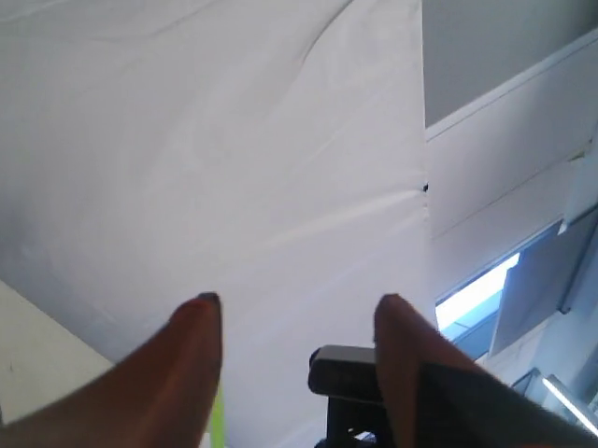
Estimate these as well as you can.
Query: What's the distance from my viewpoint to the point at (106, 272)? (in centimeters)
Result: 87.6 centimeters
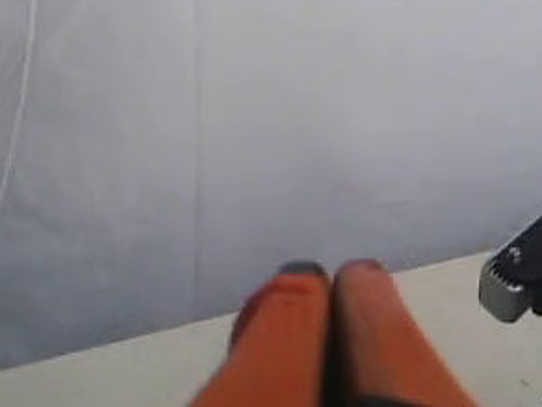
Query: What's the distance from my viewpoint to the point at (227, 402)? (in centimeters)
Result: 8.5 centimeters
